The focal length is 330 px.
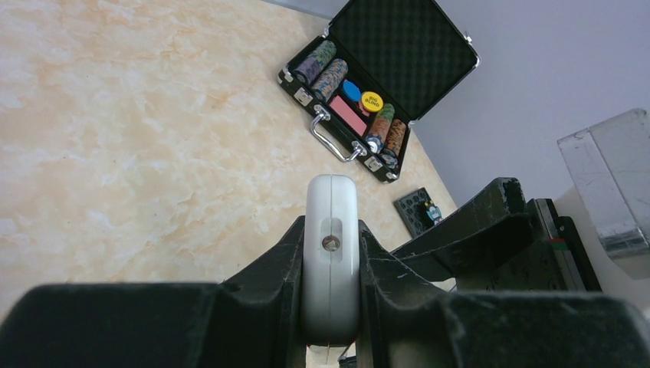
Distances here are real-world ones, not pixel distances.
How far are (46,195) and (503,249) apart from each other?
38.1cm

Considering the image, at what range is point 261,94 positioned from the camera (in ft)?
1.847

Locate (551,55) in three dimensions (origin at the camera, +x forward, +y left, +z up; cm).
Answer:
(71.5, -48.3, 28.1)

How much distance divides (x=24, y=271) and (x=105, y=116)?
18.1 centimetres

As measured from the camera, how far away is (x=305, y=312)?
0.093m

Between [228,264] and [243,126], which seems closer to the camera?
[228,264]

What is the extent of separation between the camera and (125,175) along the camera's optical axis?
359mm

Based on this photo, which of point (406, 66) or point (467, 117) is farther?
point (467, 117)

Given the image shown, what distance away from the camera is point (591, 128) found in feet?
0.335

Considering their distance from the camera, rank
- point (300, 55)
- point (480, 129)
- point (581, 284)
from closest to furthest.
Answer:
point (581, 284), point (300, 55), point (480, 129)

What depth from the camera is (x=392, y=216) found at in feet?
2.119

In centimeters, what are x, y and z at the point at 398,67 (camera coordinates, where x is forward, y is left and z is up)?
(75.9, -15.6, 26.7)

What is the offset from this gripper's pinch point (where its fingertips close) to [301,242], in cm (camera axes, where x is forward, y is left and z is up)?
(-3.7, 1.0, 0.0)

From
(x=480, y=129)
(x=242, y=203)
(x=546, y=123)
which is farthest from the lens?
(x=480, y=129)

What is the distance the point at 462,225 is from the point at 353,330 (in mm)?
102

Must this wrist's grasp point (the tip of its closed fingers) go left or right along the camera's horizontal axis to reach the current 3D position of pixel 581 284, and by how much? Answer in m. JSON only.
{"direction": "right", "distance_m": 0.100}

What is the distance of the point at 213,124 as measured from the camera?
468 millimetres

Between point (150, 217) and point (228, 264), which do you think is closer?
point (150, 217)

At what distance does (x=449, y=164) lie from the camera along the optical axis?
89.8 cm

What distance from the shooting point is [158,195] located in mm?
373

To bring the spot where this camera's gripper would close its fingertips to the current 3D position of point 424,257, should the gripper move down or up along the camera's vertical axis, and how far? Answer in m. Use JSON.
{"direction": "down", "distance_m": 0.022}

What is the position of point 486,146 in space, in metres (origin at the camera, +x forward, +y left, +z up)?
(0.832, -0.394, 0.096)

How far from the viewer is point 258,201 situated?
45.8 cm

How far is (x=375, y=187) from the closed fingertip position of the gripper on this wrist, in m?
0.514

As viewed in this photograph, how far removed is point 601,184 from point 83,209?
1.284ft

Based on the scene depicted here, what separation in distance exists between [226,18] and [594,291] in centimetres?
64.9

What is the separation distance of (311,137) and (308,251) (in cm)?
50.8
